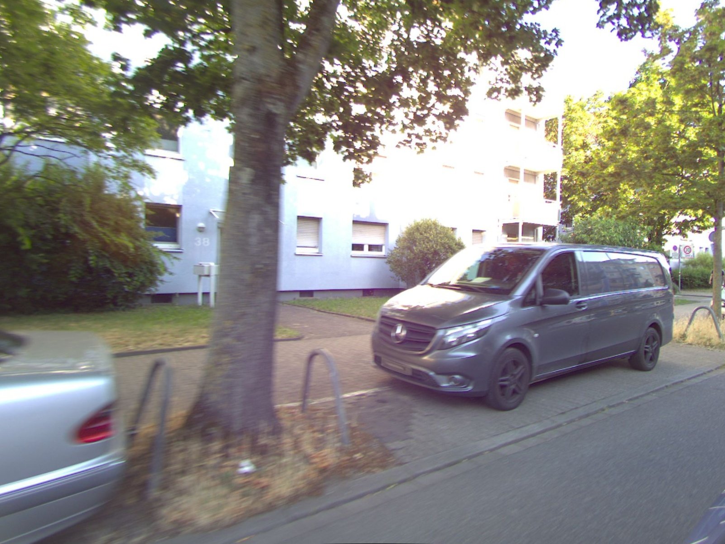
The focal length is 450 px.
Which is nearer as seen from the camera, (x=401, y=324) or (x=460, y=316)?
(x=460, y=316)

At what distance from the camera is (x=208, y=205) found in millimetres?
14645

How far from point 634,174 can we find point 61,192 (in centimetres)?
1270

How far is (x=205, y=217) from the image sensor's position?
14600 mm

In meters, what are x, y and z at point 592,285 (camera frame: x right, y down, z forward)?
(3.01, 0.17, 5.79)

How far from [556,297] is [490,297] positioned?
2.48 ft

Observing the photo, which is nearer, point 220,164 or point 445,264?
point 445,264

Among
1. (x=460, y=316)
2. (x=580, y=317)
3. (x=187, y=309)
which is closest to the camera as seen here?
(x=460, y=316)

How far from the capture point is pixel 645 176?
10057mm

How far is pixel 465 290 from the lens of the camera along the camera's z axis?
17.2ft

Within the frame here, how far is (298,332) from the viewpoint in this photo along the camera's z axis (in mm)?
8955

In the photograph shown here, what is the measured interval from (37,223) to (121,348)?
461 cm

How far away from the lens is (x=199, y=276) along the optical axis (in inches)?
544

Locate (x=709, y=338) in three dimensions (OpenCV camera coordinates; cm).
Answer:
(719, 133, 907)

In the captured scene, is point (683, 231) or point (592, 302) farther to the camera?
point (683, 231)

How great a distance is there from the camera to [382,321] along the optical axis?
18.1 ft

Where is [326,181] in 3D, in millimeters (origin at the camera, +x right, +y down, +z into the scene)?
(-1354, -3309, 17113)

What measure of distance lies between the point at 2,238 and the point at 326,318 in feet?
22.5

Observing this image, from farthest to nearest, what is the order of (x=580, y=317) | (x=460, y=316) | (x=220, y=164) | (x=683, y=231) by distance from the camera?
(x=683, y=231) → (x=220, y=164) → (x=580, y=317) → (x=460, y=316)

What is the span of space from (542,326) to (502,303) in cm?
63

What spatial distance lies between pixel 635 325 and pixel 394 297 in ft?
11.7

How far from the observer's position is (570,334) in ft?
17.6

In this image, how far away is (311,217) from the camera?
1713cm
